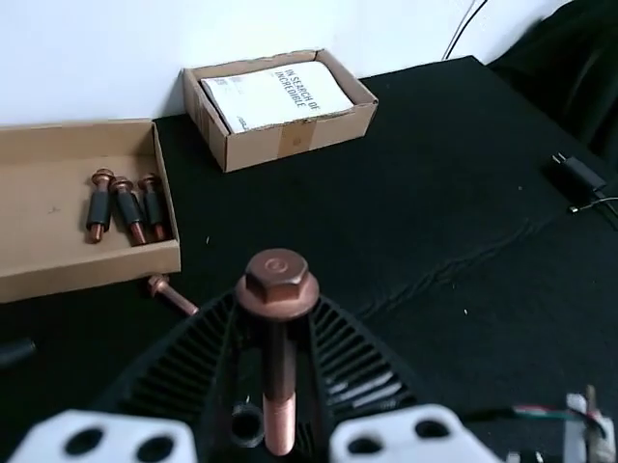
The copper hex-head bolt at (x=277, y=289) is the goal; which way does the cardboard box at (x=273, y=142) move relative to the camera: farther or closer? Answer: Closer.
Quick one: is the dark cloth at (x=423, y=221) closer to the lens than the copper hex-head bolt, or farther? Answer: Farther.
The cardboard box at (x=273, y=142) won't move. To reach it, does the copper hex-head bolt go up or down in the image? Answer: Up.
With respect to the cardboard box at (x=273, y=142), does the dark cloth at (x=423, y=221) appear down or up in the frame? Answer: Down.
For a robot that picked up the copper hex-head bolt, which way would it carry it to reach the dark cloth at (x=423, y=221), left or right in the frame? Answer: Right.
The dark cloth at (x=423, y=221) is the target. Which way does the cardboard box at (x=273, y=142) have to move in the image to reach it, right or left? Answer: Right.
